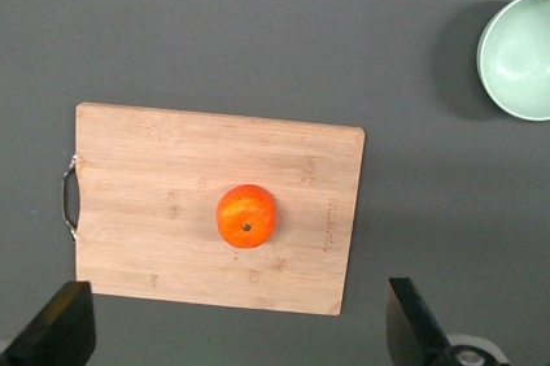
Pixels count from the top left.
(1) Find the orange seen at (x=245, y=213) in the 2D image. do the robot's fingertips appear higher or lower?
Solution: lower
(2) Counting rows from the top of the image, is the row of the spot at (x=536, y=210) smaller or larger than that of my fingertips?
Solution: smaller
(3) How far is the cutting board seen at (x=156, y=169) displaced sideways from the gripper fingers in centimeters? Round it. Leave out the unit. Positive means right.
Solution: -13
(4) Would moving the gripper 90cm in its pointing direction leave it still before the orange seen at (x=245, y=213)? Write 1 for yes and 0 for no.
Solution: 0
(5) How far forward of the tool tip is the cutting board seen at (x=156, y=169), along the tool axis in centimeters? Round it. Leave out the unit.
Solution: 42
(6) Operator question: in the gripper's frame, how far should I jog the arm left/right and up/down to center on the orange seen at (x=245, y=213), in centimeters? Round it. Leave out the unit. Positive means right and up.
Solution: [-2, -7]
